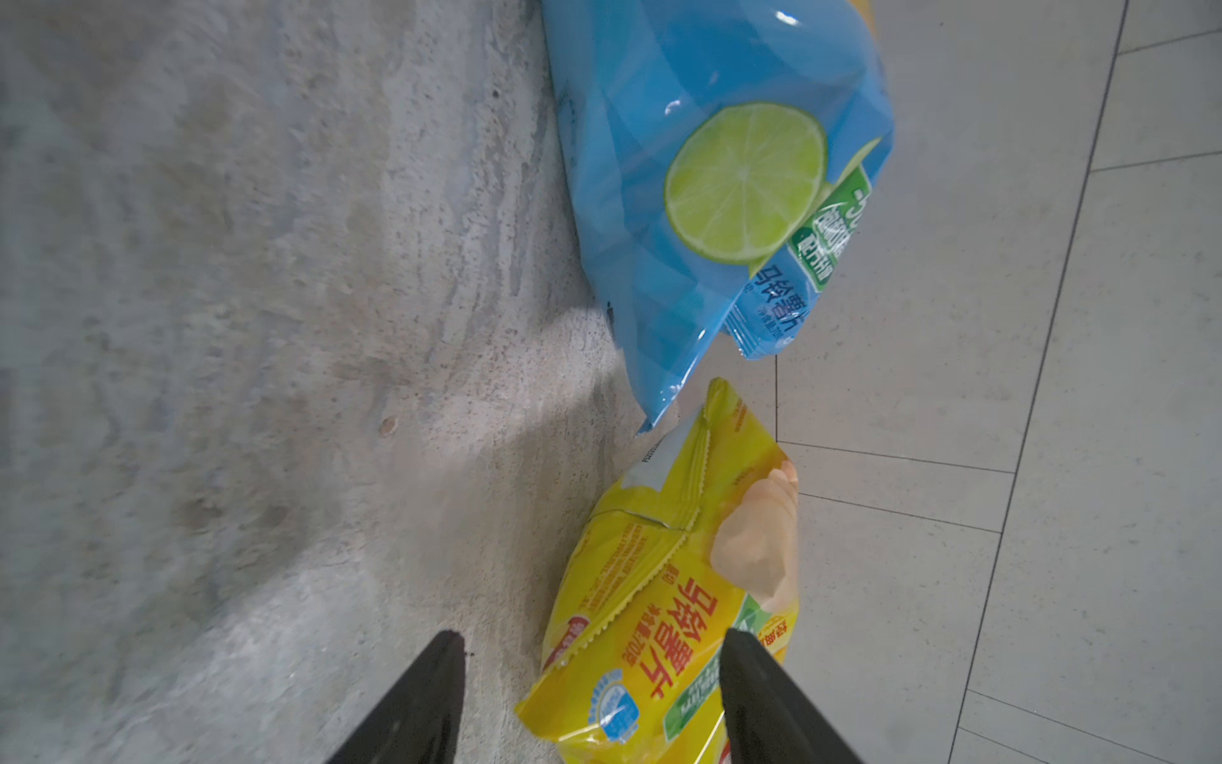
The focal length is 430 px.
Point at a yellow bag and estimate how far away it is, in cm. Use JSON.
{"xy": [625, 696], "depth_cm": 11.1}
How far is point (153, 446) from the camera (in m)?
0.08
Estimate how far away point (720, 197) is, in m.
0.13
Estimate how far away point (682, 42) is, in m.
0.12
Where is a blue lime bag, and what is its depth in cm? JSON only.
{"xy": [723, 109], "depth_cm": 12.8}
